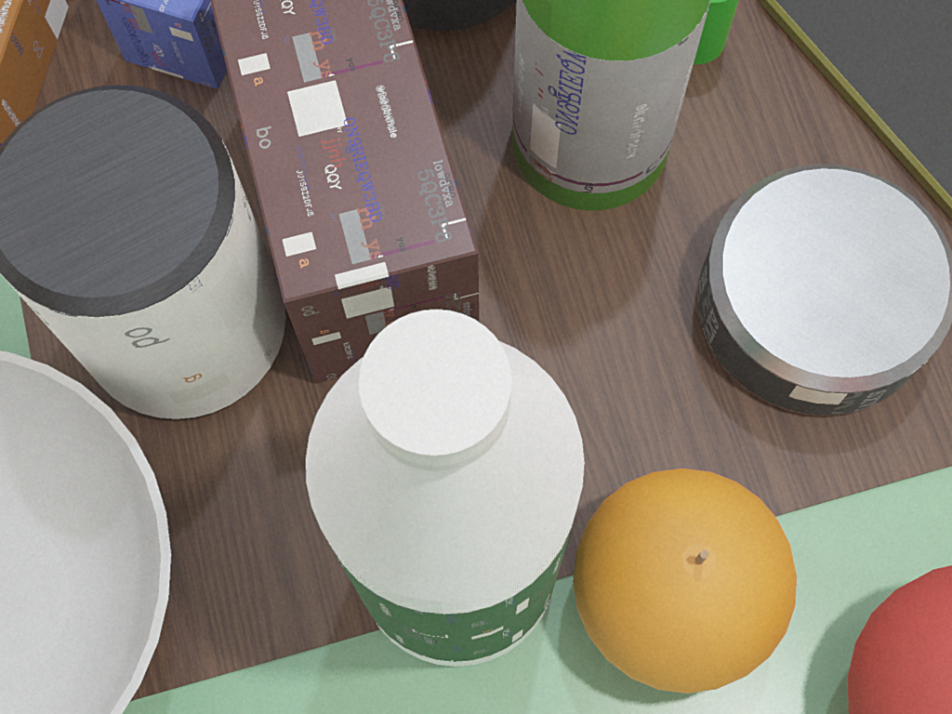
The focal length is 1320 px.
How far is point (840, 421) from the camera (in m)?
0.467
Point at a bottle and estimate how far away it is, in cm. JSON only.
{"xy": [447, 486], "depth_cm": 27.7}
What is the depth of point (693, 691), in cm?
40.3
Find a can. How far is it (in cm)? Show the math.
Position in the image: (140, 249)
Edges: (23, 299), (250, 210)
Apparent size = √((250 - 23)² + (299 - 210)²) = 244 px
Actual size ≈ 7.1 cm
Depth = focal length · actual size / apparent size = 1320 · 7.1 / 244 = 38.4 cm
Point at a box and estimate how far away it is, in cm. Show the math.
Position in the image: (347, 170)
Edges: (258, 193), (445, 147)
Apparent size = √((445 - 258)² + (193 - 147)²) = 193 px
Actual size ≈ 6.0 cm
Depth = focal length · actual size / apparent size = 1320 · 6.0 / 193 = 41.0 cm
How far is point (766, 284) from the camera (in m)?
0.447
